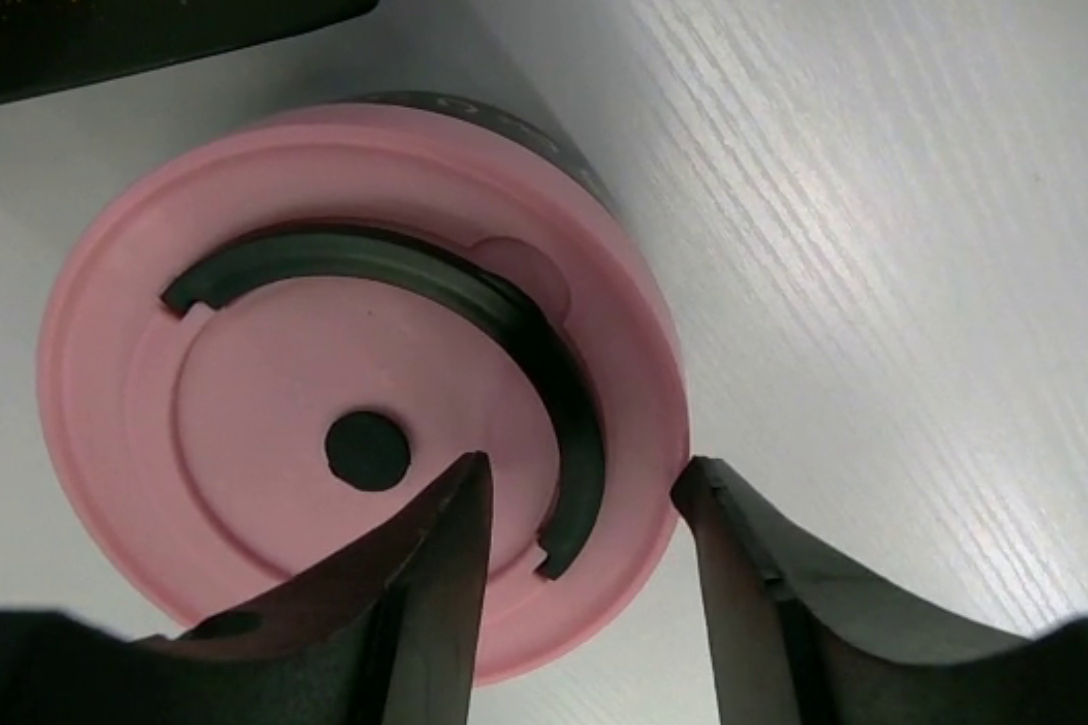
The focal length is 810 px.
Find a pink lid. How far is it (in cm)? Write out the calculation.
Position in the image: (188, 422)
Edge pixels: (47, 319), (686, 440)
Apparent span = √((686 - 47)² + (440 - 319)²) = 650 px
Actual span ≈ 11.6 cm
Distance from the camera = focal length · actual span / apparent span = 810 · 11.6 / 650 = 14.5 cm
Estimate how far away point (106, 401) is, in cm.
14.7
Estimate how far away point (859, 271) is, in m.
0.219
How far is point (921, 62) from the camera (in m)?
0.196
